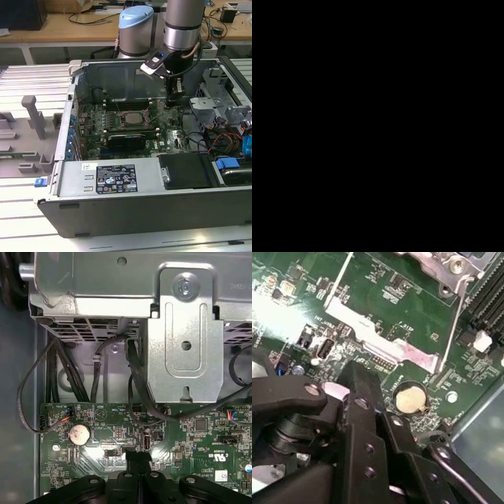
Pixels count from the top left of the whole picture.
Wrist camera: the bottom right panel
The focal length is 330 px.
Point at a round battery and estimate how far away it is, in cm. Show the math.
Location: (408, 398)
Opposite edges: (409, 380), (412, 415)
Span in the image = √((412 − 409)² + (415 − 380)²) = 35 px
Physical span ≈ 2.4 cm
Depth = focal length × physical span / span in the image = 330 × 2.4 / 35 = 22.6 cm
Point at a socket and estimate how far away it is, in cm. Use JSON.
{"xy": [423, 253], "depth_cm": 17.0}
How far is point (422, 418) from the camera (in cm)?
22.6
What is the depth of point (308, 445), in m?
0.116
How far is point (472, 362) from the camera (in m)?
0.204
